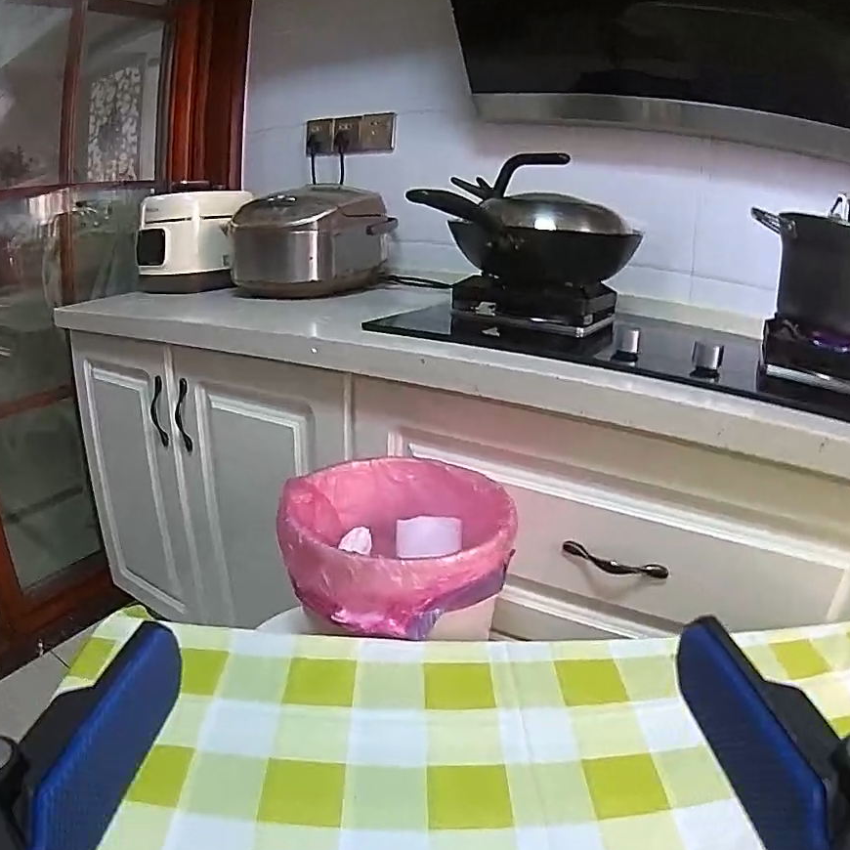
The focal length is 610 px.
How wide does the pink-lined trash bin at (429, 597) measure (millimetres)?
228mm.
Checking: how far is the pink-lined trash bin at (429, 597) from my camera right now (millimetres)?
531mm.
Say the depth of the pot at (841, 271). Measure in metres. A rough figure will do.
0.62m.
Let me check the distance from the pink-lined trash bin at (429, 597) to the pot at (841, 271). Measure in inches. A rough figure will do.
26in.
